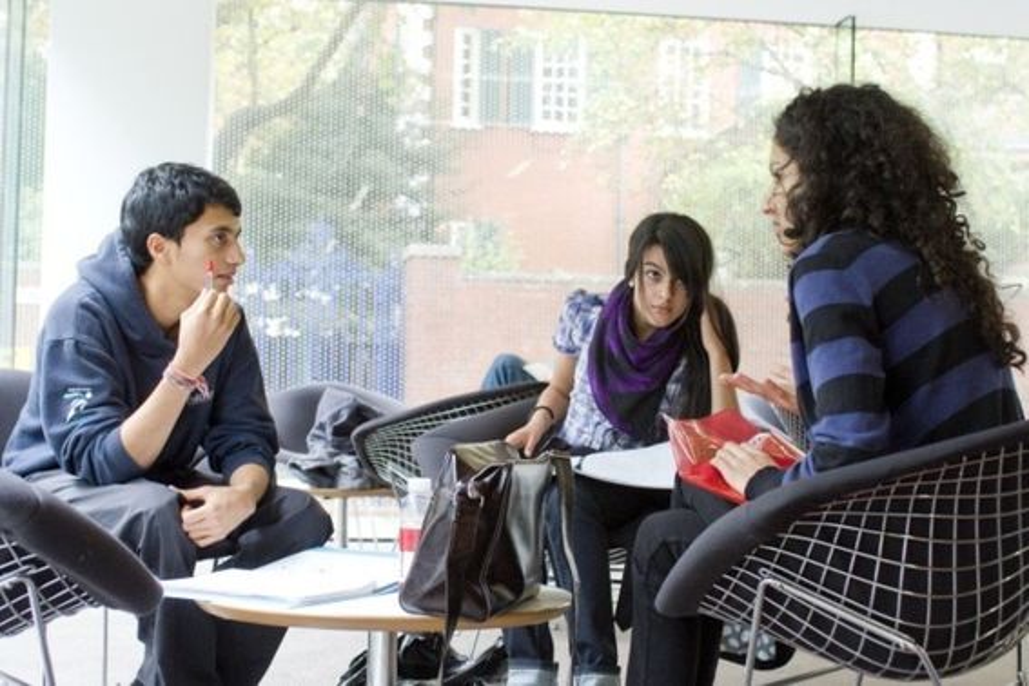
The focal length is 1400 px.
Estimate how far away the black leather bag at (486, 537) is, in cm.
203.9
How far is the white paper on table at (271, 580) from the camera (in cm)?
217.4
